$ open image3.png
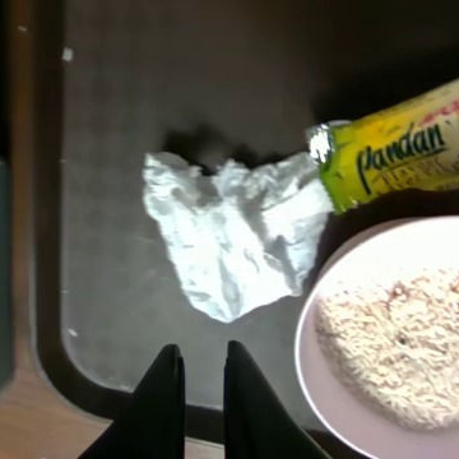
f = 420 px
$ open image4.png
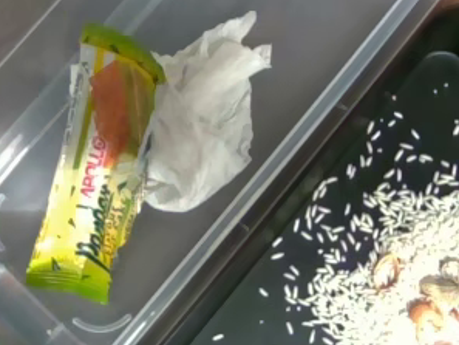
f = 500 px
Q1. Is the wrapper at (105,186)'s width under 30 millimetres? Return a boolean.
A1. false

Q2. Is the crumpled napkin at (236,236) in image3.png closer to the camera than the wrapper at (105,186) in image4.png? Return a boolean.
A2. true

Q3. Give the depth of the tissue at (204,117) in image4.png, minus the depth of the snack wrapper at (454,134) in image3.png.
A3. 75 millimetres

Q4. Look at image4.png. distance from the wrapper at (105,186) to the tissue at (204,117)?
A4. roughly 60 millimetres

